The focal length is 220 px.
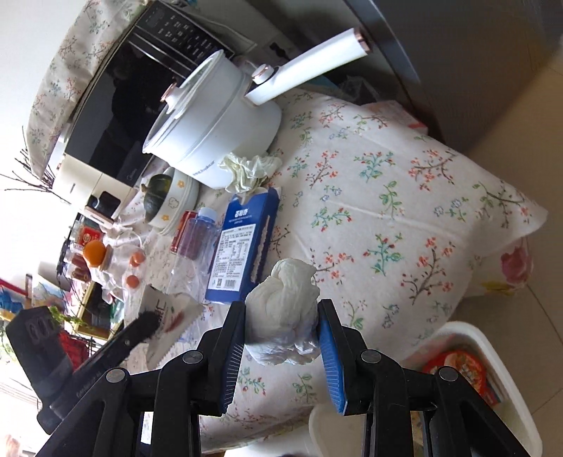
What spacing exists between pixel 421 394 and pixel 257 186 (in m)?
0.38

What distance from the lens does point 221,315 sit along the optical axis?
0.35 m

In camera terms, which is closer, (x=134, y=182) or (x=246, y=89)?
(x=246, y=89)

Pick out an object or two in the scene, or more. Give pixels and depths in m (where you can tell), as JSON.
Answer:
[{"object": "crumpled tissue", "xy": [285, 302], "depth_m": 0.103}, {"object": "white bin", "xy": [497, 375]}]

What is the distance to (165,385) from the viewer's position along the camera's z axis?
61mm

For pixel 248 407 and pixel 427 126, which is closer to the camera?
pixel 248 407

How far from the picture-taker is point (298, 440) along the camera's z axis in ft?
1.60

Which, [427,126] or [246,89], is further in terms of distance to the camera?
[427,126]

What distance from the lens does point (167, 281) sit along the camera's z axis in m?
0.53

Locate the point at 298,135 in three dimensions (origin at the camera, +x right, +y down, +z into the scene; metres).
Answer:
(0.027, -0.167, 0.404)

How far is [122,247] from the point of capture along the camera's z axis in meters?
0.71

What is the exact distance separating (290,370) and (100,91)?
66.9 centimetres

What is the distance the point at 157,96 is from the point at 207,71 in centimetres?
27.0

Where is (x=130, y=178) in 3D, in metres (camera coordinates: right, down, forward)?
(-0.412, -0.159, 0.599)

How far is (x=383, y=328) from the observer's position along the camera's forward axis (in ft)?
0.68

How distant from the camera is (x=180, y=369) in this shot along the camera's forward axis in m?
0.07

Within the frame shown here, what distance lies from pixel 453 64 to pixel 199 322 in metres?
0.63

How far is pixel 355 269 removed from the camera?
0.24 metres
